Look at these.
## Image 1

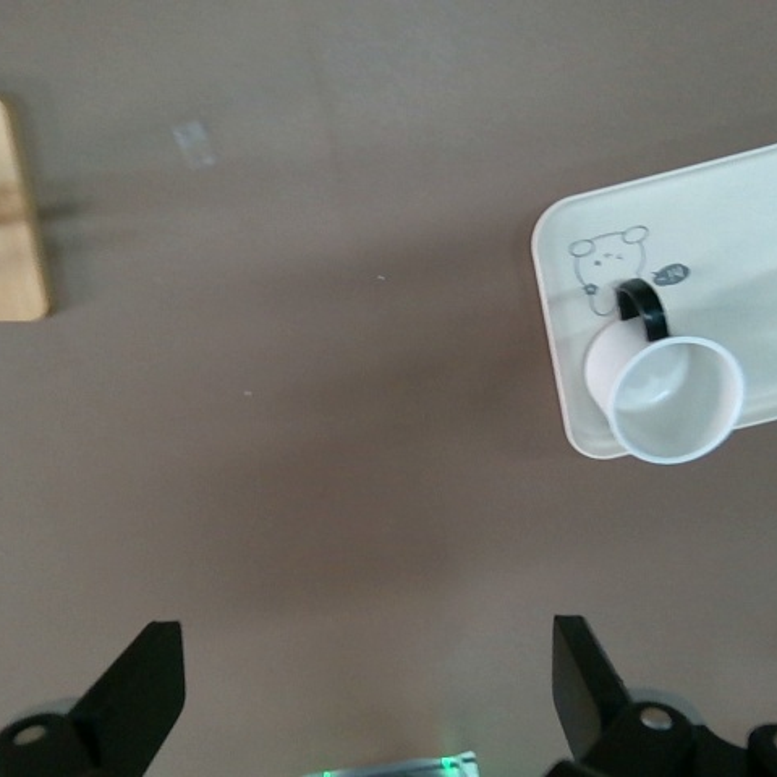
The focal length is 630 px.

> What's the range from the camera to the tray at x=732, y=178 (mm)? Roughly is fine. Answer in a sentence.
The estimated depth of the tray at x=732, y=178 from the camera is 455 millimeters.
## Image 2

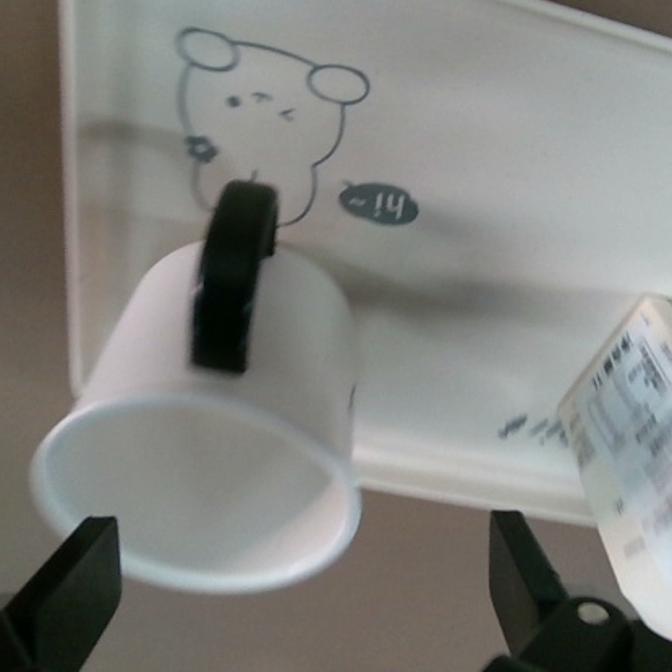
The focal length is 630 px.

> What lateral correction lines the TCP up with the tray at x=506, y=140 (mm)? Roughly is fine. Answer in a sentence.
The side offset from the fingertips to the tray at x=506, y=140 works out to 61 millimeters right.
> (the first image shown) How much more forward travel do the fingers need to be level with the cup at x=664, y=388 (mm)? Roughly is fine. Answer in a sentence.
Projected onto the approach axis, the distance from the fingertips to the cup at x=664, y=388 comes to 357 millimeters.
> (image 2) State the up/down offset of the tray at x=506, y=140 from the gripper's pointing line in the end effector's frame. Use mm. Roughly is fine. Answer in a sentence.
In the end effector frame, the vertical misalignment between the approach axis and the tray at x=506, y=140 is 107 millimeters up.
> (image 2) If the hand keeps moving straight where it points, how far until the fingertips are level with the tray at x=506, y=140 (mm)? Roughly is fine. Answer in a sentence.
Counting only the direction the gripper points, the tray at x=506, y=140 is ahead of the jaw tips by 47 millimeters.
